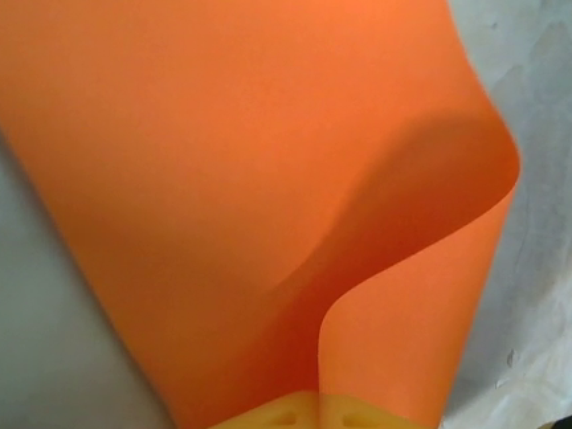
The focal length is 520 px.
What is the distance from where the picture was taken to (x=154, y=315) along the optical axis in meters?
0.082

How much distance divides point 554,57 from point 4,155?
0.536 ft

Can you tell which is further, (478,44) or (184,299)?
(478,44)

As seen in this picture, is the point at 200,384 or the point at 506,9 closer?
the point at 200,384

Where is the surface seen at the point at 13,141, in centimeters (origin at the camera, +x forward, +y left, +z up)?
(6.5, 3.3, 0.9)

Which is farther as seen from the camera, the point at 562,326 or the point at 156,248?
the point at 562,326

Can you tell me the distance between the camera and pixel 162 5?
76 millimetres

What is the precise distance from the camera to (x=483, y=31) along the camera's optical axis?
5.27 inches

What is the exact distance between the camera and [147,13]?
0.075m

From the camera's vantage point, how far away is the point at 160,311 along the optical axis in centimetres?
8.2

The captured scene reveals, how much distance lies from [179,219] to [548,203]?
0.148 m

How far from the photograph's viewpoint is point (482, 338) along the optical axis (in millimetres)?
162

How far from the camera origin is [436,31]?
11.8cm

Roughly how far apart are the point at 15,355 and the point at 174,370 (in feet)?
0.082

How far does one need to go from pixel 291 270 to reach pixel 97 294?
37mm

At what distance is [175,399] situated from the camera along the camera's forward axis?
87 mm

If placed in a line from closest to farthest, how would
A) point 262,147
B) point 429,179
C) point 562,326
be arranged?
point 262,147 < point 429,179 < point 562,326

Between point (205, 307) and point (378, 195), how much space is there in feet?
0.154

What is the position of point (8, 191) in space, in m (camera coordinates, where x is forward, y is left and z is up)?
(0.065, 0.034, 0.003)

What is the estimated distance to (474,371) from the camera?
6.40 inches

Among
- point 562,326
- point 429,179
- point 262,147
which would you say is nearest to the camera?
point 262,147

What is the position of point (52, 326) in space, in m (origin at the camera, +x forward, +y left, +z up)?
(0.071, 0.031, -0.015)

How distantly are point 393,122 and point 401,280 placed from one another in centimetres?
3.4
